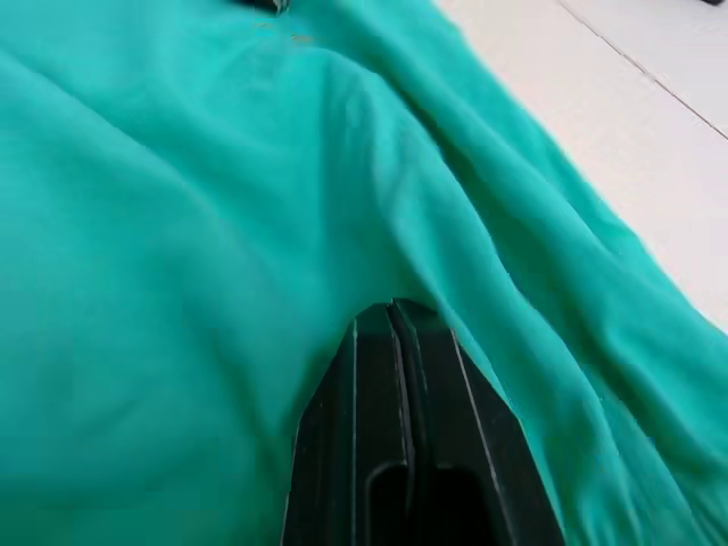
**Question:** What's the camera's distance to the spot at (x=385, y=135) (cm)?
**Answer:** The spot at (x=385, y=135) appears at a camera distance of 11.5 centimeters.

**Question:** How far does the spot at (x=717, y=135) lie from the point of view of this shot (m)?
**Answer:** The camera sees the spot at (x=717, y=135) at a depth of 0.223 meters.

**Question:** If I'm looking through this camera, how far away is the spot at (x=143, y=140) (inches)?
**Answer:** Relative to the camera, the spot at (x=143, y=140) sits at a depth of 4.1 inches.

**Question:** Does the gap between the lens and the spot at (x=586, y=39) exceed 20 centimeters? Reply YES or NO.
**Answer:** YES.

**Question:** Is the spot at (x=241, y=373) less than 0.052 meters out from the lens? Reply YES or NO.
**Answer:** NO.

